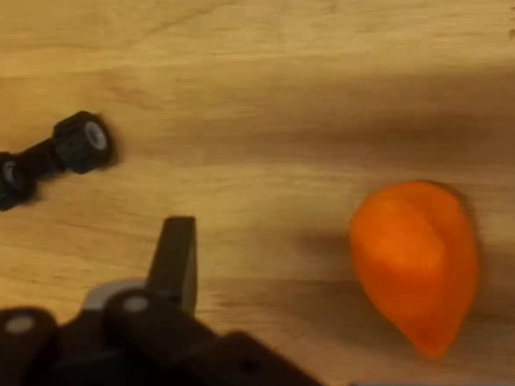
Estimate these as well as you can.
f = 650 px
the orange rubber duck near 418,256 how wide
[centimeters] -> 3.8
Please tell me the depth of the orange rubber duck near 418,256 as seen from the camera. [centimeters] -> 18.0
